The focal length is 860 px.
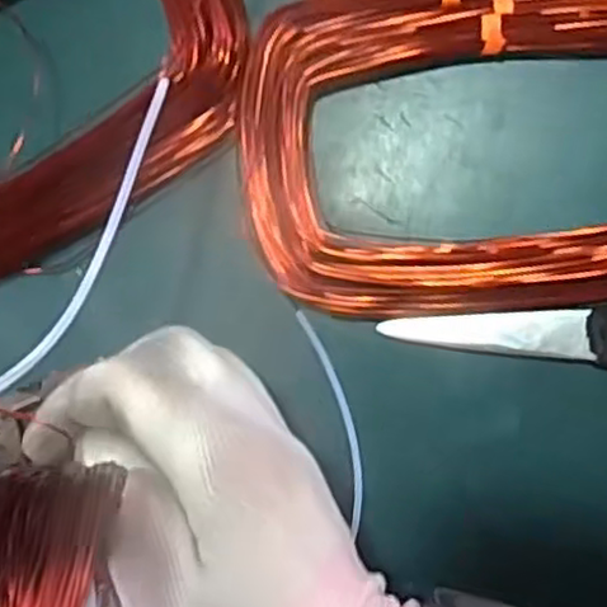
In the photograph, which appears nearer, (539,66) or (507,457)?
(507,457)

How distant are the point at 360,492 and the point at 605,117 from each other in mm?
300

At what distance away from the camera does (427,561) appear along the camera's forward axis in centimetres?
30.8

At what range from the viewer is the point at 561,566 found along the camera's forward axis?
29.9 cm

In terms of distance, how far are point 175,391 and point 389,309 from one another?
0.10 metres

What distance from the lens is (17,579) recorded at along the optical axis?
0.536ft

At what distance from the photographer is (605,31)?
293mm

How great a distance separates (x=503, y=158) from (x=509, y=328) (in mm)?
246

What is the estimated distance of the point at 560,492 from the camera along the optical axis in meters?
0.30

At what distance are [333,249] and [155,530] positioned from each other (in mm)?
125

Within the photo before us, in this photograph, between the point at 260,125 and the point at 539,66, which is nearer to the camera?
the point at 260,125

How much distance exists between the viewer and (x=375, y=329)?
31.1cm

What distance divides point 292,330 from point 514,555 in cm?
11.5

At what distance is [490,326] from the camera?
306 millimetres

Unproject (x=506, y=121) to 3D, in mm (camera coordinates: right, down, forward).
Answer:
(122, -109, 517)

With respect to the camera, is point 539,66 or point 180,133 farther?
point 539,66

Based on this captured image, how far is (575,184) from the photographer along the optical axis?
512 mm

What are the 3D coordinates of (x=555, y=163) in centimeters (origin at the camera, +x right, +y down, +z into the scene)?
(15.3, -8.4, 51.6)

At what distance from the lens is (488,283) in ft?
1.01

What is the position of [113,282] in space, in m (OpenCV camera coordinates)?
(-0.072, -0.008, 0.332)
